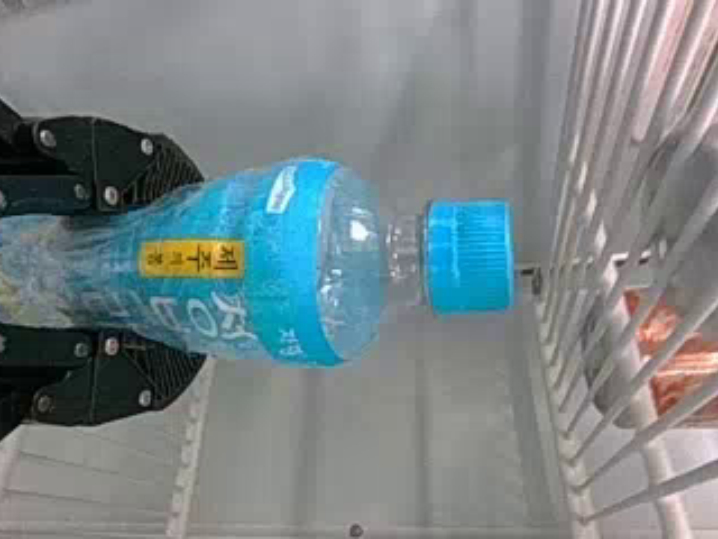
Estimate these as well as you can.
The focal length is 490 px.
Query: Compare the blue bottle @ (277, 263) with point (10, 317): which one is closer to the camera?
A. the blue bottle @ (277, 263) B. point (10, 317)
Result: A
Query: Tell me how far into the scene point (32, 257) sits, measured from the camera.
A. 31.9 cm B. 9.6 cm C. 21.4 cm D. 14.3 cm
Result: D
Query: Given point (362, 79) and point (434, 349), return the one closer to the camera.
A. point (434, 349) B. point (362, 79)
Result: B
